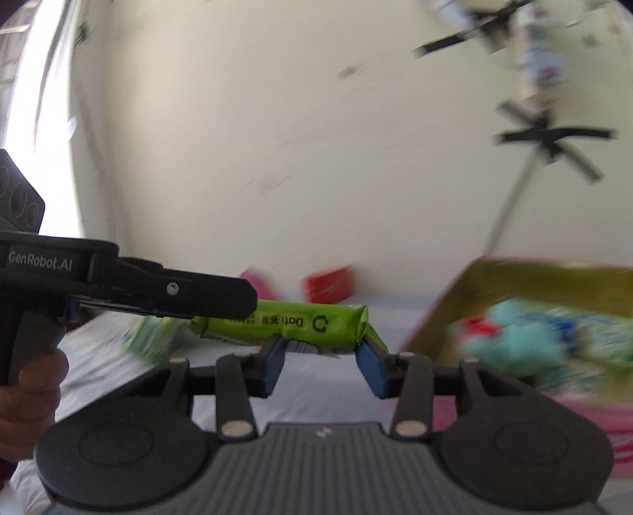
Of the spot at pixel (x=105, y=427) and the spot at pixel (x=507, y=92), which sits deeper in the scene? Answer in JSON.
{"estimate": "spot at pixel (x=507, y=92)"}
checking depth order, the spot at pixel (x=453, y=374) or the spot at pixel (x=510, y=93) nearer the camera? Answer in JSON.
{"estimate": "spot at pixel (x=453, y=374)"}
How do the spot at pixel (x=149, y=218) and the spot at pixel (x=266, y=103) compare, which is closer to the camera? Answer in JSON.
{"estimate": "spot at pixel (x=266, y=103)"}
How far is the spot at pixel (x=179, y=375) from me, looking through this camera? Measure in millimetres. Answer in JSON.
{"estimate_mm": 76}
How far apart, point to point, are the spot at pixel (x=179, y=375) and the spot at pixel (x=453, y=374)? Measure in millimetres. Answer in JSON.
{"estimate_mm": 86}
